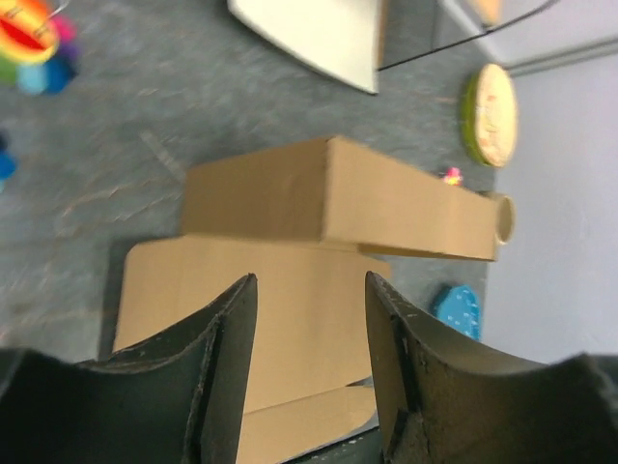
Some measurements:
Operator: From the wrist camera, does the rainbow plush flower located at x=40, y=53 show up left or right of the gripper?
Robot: Left.
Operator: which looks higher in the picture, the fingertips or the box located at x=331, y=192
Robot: The box located at x=331, y=192.
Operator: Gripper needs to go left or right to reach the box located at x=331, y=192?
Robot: Right.
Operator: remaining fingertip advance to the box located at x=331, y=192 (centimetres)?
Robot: 7.6 centimetres.
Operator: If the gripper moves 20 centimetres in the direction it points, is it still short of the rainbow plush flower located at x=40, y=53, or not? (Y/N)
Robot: N.
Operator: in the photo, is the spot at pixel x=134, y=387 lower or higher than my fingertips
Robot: Lower.
